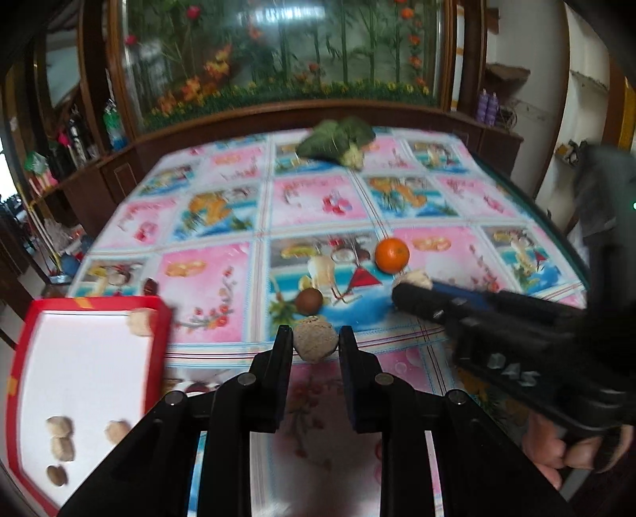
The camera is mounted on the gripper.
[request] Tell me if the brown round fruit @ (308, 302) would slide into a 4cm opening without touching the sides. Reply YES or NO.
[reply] YES
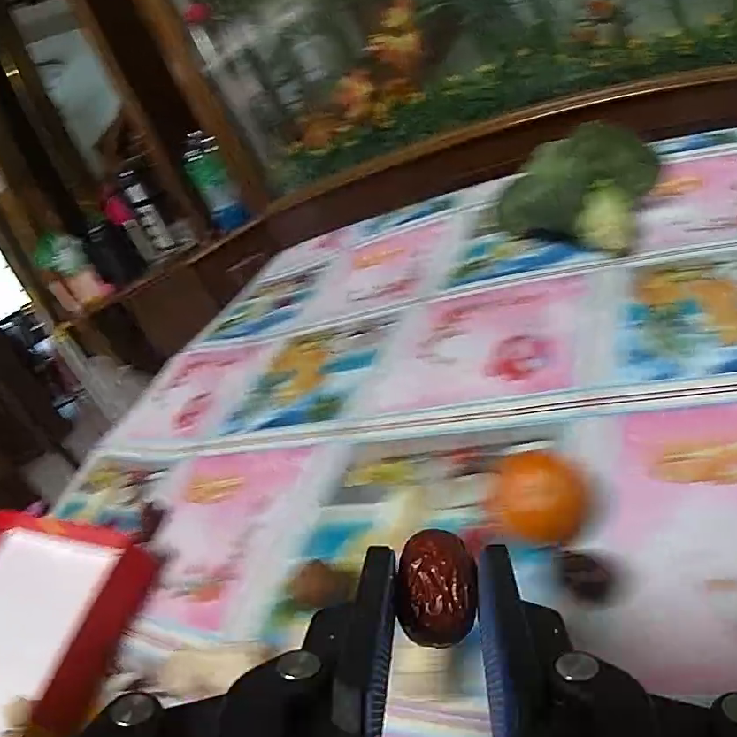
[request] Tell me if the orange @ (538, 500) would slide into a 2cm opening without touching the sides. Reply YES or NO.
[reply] NO
